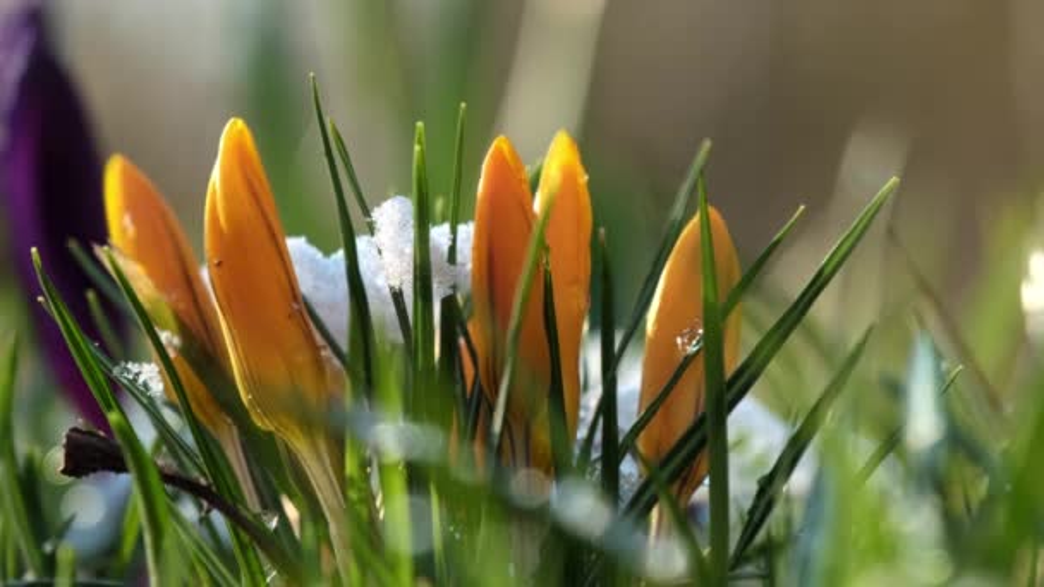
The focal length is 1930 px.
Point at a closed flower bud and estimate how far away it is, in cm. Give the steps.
Pixel: (679, 338)
Edge pixels: (679, 496), (713, 208)
Apparent size = sqrt((713 - 679)^2 + (496 - 208)^2) = 290 px
Real size ≈ 3.1 cm
Depth = focal length * real size / apparent size = 1930 * 3.1 / 290 = 20.6 cm
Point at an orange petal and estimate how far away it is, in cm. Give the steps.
Pixel: (500, 296)
Edge pixels: (493, 145), (531, 464)
Apparent size = sqrt((531 - 493)^2 + (464 - 145)^2) = 321 px
Real size ≈ 3.2 cm
Depth = focal length * real size / apparent size = 1930 * 3.2 / 321 = 19.2 cm
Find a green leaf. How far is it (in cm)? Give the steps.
Pixel: (715, 395)
Edge pixels: (701, 179), (722, 577)
Apparent size = sqrt((722 - 701)^2 + (577 - 179)^2) = 399 px
Real size ≈ 3.7 cm
Depth = focal length * real size / apparent size = 1930 * 3.7 / 399 = 17.9 cm
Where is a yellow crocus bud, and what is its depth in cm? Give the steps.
Pixel: (270, 321)
Edge pixels: (225, 126), (345, 575)
Apparent size = sqrt((345 - 225)^2 + (575 - 126)^2) = 465 px
Real size ≈ 4.7 cm
Depth = focal length * real size / apparent size = 1930 * 4.7 / 465 = 19.5 cm
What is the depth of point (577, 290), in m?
0.199
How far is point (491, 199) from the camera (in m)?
0.195
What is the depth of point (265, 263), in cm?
19.5
